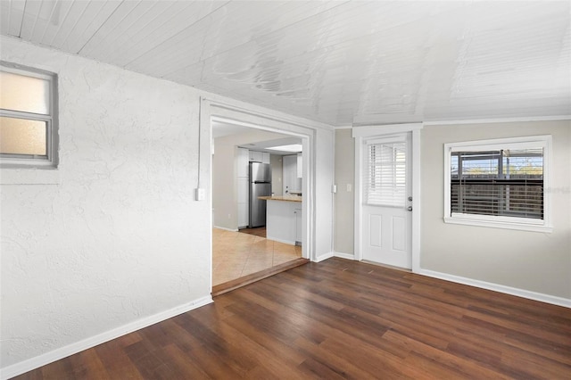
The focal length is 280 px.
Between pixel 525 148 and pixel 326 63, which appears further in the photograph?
pixel 525 148

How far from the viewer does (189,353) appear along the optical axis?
7.16 feet

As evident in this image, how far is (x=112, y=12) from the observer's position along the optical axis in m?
1.56

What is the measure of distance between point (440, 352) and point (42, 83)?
3688 mm

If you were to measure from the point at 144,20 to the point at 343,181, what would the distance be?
3.80 m

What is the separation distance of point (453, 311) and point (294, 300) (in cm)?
167

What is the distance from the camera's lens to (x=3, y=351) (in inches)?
74.3

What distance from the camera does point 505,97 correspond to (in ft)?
9.09

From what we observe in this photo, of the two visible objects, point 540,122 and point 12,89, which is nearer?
point 12,89

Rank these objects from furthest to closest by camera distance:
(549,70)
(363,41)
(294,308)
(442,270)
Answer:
(442,270), (294,308), (549,70), (363,41)

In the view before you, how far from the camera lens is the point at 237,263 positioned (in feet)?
14.4

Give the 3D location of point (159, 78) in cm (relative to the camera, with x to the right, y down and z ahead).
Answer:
(-117, -104, 260)

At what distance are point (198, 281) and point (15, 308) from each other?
4.64 feet

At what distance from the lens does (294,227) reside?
18.7 ft

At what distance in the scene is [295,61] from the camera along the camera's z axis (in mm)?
2125

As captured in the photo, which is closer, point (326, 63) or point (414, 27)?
point (414, 27)

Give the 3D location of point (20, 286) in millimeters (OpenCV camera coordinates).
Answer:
(-1838, 673, 1950)

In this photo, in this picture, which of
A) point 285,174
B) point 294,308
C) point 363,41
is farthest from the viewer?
point 285,174

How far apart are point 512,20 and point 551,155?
2564mm

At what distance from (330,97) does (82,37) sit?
2223 mm

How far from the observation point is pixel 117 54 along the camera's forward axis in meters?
2.12

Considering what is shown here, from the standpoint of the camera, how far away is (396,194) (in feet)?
14.4

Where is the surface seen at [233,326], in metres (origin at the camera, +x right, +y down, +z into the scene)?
(-0.48, 1.25, 2.59)
